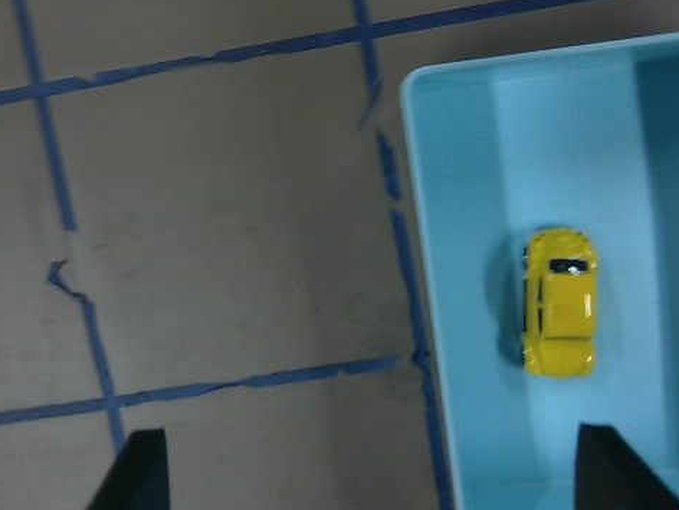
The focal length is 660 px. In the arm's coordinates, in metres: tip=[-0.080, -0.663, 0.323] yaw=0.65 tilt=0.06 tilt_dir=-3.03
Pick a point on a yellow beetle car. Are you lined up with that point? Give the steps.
Yellow beetle car: at (563, 261)
Spot straight below the gripper: (361, 254)
Offset right in the picture ≈ 0.135 m
Offset up in the picture ≈ -0.001 m
Picture right, in the arm's axes = (cos(yaw), sin(yaw)) = (cos(0.65), sin(0.65)) = (0.796, 0.605)
Picture up, in the arm's axes = (-sin(yaw), cos(yaw)) = (-0.605, 0.796)
Move = offset right × picture right + offset up × picture up = 0.135 × (0.796, 0.605) + (-0.001) × (-0.605, 0.796) = (0.108, 0.081) m
New position = tip + move = (-0.080, -0.663) + (0.108, 0.081) = (0.028, -0.582) m
Distance to move = √(0.108² + 0.081²) = 0.135 m
Lined up (within 0.02 m)? 0.135 ≥ 0.02, so no
